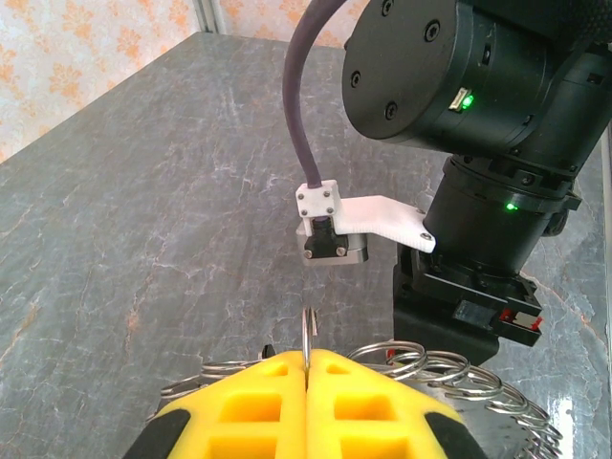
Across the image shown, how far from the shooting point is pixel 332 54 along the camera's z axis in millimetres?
641

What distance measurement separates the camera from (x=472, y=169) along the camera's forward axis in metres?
0.179

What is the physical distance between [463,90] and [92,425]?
0.318 m

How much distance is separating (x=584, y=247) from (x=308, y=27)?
34.3cm

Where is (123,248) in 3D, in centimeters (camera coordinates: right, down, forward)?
(-18.3, 1.8, 38.6)

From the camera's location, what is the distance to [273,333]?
0.310m

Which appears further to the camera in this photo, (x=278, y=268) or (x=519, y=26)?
(x=278, y=268)

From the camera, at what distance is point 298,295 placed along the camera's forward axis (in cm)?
33.2

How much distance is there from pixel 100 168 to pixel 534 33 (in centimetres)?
48.9

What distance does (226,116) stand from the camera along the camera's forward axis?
0.539 metres

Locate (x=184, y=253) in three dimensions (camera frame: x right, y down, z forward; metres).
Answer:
(-0.117, 0.023, 0.374)

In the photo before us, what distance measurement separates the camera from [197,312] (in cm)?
32.9

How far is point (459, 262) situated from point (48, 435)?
0.307 metres

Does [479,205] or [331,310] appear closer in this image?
[479,205]

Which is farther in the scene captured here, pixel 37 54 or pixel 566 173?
pixel 37 54

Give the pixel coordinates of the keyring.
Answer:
(306,330)

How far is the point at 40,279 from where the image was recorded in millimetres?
367

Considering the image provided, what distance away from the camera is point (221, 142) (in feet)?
1.626
